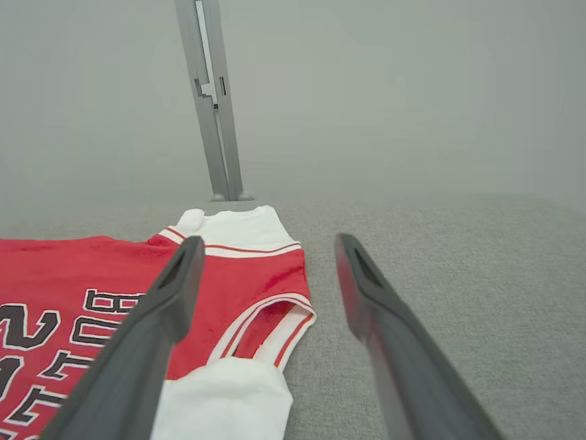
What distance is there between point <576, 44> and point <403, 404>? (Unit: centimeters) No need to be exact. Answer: 81 centimeters
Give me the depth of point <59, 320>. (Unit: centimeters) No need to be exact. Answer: 26 centimeters
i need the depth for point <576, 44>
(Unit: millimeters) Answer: 613 millimeters
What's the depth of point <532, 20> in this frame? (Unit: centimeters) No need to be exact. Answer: 60 centimeters
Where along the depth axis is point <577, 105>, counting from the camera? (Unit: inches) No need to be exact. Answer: 26 inches
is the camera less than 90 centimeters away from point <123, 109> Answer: yes
